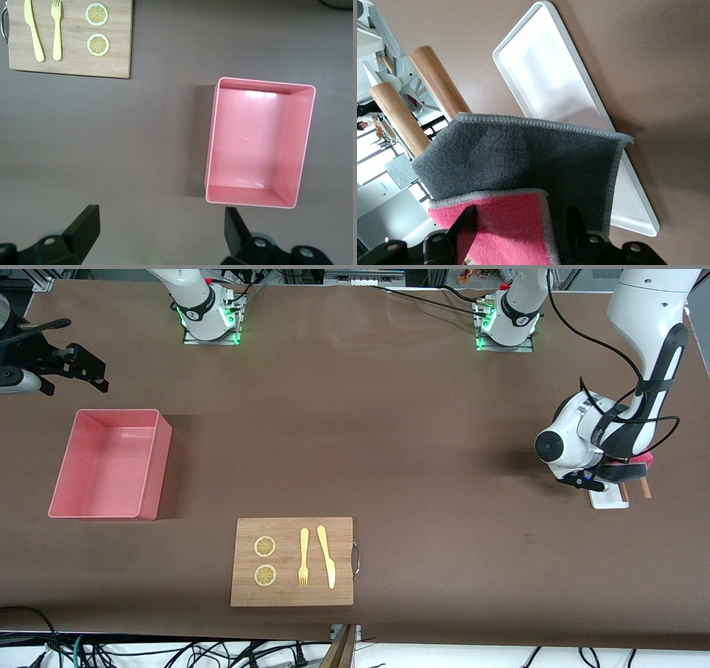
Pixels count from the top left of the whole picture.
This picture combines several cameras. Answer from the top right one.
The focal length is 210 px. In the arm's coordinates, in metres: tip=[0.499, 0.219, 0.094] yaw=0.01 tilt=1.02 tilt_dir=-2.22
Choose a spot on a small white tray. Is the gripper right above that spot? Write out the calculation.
Small white tray: at (556, 93)
Where the gripper would land: (521, 215)
Gap right in the picture ≈ -0.049 m (measured parallel to the ground, though from here the point appears right of the landing spot)
Gap up in the picture ≈ 0.038 m
Picture right, in the arm's axes = (cos(yaw), sin(yaw)) = (cos(0.01), sin(0.01)) = (1.000, 0.010)
Picture up, in the arm's axes = (-sin(yaw), cos(yaw)) = (-0.010, 1.000)
Move = gap right × picture right + gap up × picture up = -0.049 × (1.000, 0.010) + 0.038 × (-0.010, 1.000) = (-0.049, 0.038) m
Goal = tip + move = (0.499, 0.219) + (-0.049, 0.038) = (0.450, 0.257) m
Distance to move = √((-0.049)² + 0.038²) = 0.062 m
Lined up (within 0.02 m)? 0.062 ≥ 0.02, so no
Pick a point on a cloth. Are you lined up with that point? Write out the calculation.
Cloth: at (523, 161)
Where the gripper would land: (521, 215)
Gap right in the picture ≈ -0.009 m
Gap up in the picture ≈ 0.049 m
Picture right, in the arm's axes = (cos(yaw), sin(yaw)) = (cos(0.01), sin(0.01)) = (1.000, 0.010)
Picture up, in the arm's axes = (-sin(yaw), cos(yaw)) = (-0.010, 1.000)
Move = gap right × picture right + gap up × picture up = -0.009 × (1.000, 0.010) + 0.049 × (-0.010, 1.000) = (-0.009, 0.049) m
Goal = tip + move = (0.499, 0.219) + (-0.009, 0.049) = (0.490, 0.268) m
Distance to move = √((-0.009)² + 0.049²) = 0.050 m
Lined up (within 0.02 m)? 0.050 ≥ 0.02, so no
